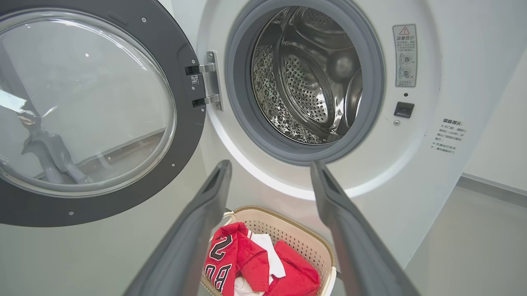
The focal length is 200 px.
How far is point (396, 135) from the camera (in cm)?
29.1
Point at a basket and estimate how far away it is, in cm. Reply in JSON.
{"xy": [264, 221], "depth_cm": 52.1}
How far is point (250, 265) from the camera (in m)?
0.439
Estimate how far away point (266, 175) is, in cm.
49.0
